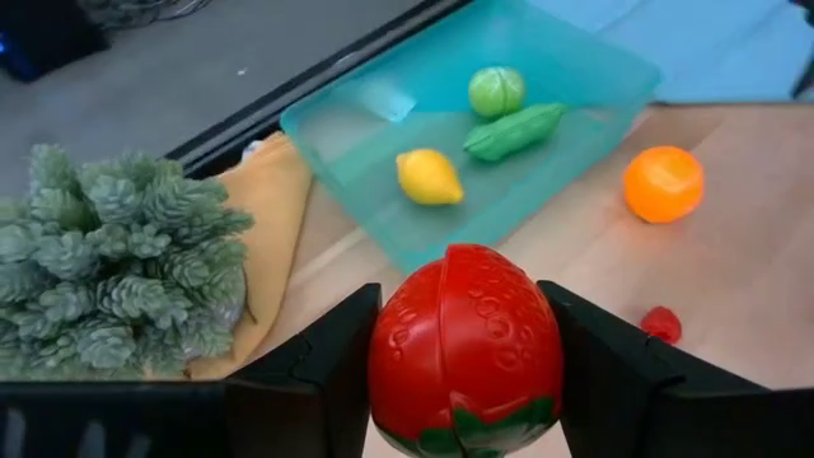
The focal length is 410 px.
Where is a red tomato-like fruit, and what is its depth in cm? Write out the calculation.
Position in the image: (464, 363)
Edge pixels: (370, 351), (561, 351)
Size in pixels = 561 - 370 = 191 px
Actual size ~ 3.7 cm
Depth = focal length * actual size / size in pixels = 410 * 3.7 / 191 = 7.9 cm
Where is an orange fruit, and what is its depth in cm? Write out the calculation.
Position in the image: (663, 180)
Edge pixels: (663, 146), (663, 222)
Size in pixels = 222 - 146 = 76 px
Actual size ~ 5.6 cm
Depth = focal length * actual size / size in pixels = 410 * 5.6 / 76 = 30.2 cm
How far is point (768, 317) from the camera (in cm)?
27.8
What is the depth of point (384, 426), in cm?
8.0
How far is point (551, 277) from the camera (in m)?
0.307
